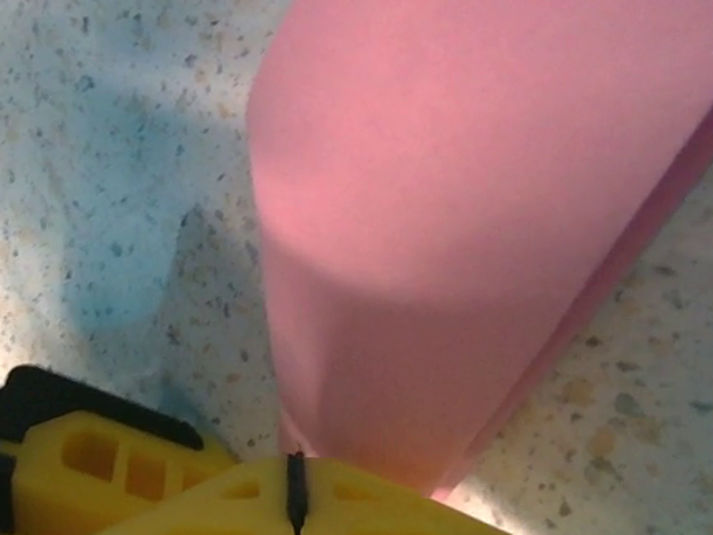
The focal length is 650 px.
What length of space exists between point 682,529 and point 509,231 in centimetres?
4.7

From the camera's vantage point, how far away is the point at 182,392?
137mm

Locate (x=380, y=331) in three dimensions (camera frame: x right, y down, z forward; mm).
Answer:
(3, 7, 77)

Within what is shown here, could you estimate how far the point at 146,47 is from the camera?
0.396 feet

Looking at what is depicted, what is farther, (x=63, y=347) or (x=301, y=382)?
(x=63, y=347)

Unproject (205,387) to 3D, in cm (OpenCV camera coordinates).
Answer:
(-3.1, 2.5, 13.2)

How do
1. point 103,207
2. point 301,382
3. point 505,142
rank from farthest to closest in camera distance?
1. point 103,207
2. point 301,382
3. point 505,142

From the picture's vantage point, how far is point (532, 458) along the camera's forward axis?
94mm

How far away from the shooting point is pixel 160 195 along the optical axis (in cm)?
12.7

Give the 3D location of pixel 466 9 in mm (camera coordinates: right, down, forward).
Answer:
(11, -26, 65)

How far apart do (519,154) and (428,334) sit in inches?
0.88

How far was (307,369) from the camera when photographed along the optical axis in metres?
0.09

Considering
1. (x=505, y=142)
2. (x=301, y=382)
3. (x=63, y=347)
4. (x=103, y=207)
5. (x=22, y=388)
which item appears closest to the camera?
(x=505, y=142)

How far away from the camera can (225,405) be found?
0.426 feet

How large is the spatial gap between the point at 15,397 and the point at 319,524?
6.7 cm

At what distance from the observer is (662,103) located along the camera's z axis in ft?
0.20

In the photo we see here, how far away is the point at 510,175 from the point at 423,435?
3.4 cm

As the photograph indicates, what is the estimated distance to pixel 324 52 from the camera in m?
0.07

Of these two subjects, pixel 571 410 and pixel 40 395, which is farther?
pixel 40 395

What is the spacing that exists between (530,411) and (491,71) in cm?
4.9

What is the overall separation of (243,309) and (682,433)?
0.239 ft

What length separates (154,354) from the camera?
0.14m

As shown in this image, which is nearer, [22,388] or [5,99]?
[22,388]
